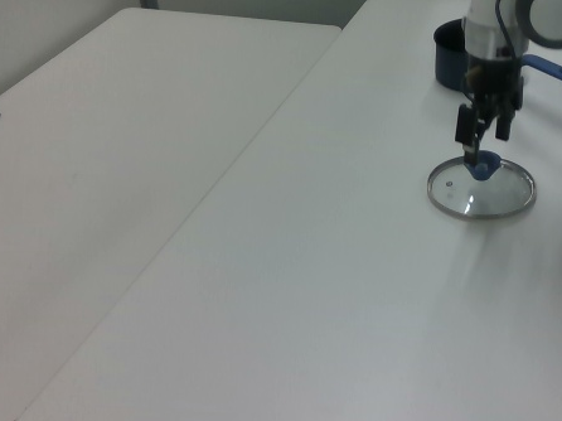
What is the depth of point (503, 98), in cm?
112.3
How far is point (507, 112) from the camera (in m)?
1.157
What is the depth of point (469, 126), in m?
1.086
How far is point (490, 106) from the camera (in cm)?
110.8
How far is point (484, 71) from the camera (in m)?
1.068
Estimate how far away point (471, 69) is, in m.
1.085
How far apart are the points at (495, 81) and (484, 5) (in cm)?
11.0
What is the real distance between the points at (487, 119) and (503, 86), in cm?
5.6
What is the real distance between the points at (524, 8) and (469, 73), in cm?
18.5
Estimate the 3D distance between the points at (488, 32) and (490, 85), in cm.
8.0
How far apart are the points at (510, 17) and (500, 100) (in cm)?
14.8
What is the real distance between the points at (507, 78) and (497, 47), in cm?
5.5
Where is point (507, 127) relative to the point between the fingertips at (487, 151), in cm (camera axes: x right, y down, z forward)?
3.3, -3.7, 0.8
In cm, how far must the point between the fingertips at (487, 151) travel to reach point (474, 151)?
5.6
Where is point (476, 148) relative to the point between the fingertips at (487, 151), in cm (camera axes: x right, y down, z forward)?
-2.6, -0.2, -5.4
